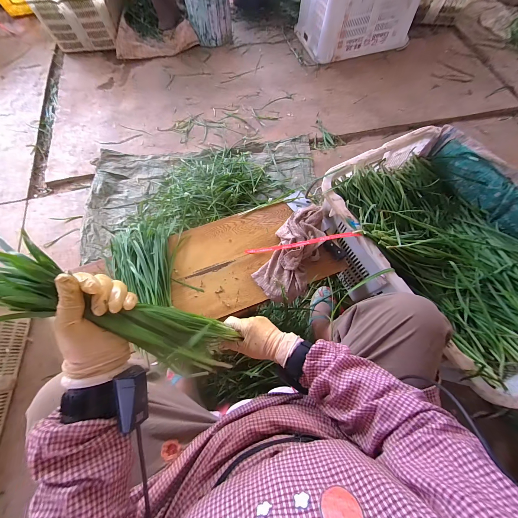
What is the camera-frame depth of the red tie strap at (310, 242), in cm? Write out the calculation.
Opposite edges: (245, 253), (361, 232)
Physical size across the view: about 34.0 cm
Apparent size = sqrt((361 - 245)^2 + (253 - 232)^2) = 118 px
Focal length: about 230 px
Distance = focal length * physical size / apparent size = 230 * 34.0 / 118 = 66.3 cm
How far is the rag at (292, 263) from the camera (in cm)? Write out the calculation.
Opposite edges: (321, 207), (268, 299)
Physical size across the view: about 31.9 cm
Apparent size = sqrt((321 - 268)^2 + (299 - 207)^2) = 106 px
Distance = focal length * physical size / apparent size = 230 * 31.9 / 106 = 69.2 cm
